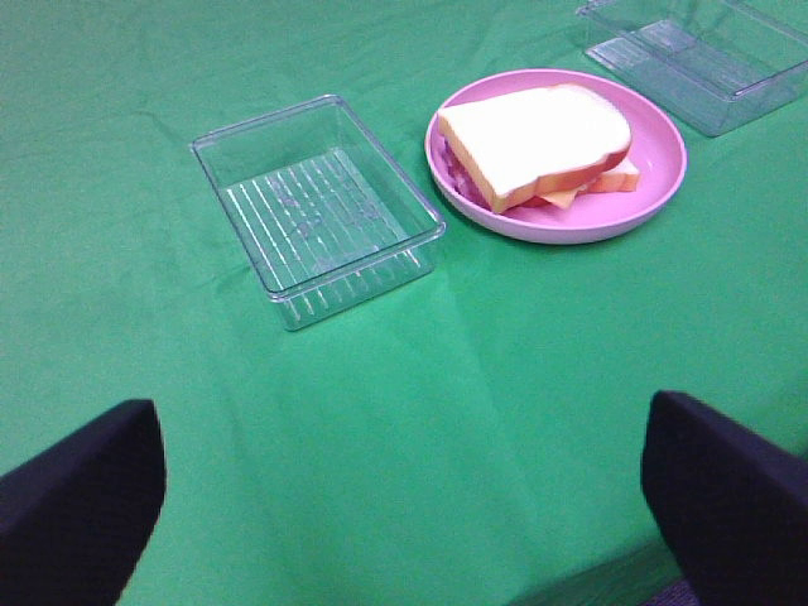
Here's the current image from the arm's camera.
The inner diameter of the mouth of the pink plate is 19.4 cm.
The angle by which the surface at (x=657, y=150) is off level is 43 degrees.
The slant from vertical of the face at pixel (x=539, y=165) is 81 degrees.
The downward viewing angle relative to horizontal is 52 degrees.
